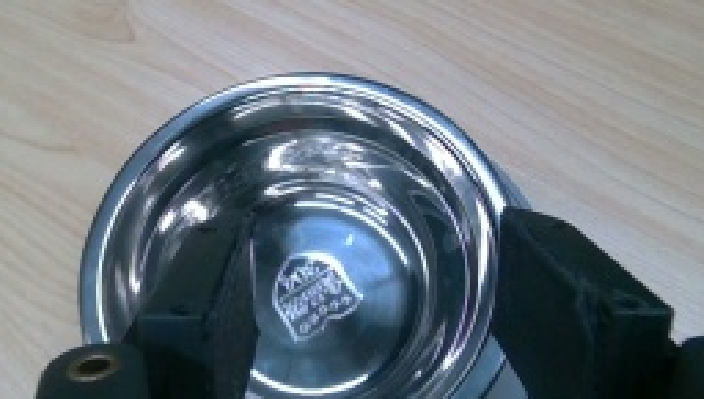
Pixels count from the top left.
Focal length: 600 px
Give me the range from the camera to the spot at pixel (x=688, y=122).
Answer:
The z-distance from the camera to the spot at pixel (x=688, y=122) is 0.254 metres.
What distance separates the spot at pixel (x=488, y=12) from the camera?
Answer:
From where the picture was taken, the spot at pixel (x=488, y=12) is about 0.284 metres away.
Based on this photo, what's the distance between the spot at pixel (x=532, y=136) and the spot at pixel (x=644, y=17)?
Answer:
A string stretched from the spot at pixel (x=532, y=136) to the spot at pixel (x=644, y=17) would measure 0.083 metres.
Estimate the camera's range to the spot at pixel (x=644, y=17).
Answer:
Seen from the camera, the spot at pixel (x=644, y=17) lies at a depth of 0.277 metres.
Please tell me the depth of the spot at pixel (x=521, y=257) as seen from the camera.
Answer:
The spot at pixel (x=521, y=257) has a depth from the camera of 0.096 metres.
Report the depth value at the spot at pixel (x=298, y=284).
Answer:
The depth of the spot at pixel (x=298, y=284) is 0.227 metres.
